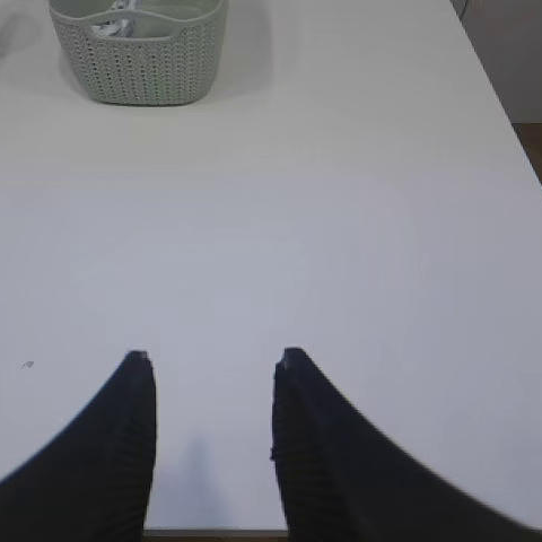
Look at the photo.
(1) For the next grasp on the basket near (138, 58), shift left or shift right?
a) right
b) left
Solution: b
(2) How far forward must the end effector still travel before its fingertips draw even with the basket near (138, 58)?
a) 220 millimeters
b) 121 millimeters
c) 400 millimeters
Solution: c
